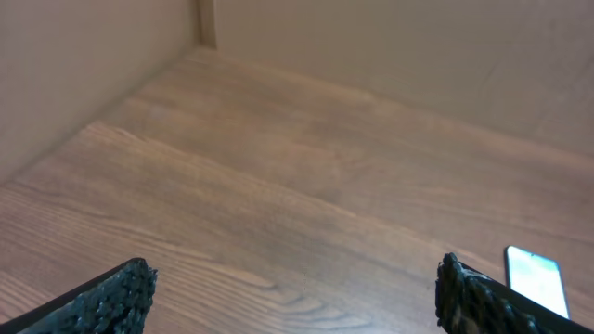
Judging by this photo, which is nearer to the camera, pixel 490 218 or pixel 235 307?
pixel 235 307

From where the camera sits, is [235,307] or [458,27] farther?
[458,27]

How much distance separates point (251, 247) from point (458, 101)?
0.58 metres

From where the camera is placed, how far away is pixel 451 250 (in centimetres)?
47.6

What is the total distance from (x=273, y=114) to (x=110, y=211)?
36.2 centimetres

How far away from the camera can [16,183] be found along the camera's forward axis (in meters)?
0.49

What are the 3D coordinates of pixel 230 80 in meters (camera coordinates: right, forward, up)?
(-0.165, 0.742, 0.215)

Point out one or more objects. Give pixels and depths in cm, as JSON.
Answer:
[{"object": "phone", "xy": [536, 277], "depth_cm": 45.8}]

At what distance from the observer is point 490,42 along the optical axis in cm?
60.5

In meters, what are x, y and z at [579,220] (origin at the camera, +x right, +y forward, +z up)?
(0.515, 0.546, -0.097)

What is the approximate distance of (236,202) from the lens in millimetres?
501

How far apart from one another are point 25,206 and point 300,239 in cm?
42.7

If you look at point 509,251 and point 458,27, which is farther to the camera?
point 458,27

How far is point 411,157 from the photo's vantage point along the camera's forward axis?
24.27 inches

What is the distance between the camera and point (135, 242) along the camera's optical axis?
43.7 cm

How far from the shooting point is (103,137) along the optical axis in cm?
57.1

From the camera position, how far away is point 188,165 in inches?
21.43

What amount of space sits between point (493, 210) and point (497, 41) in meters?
0.34
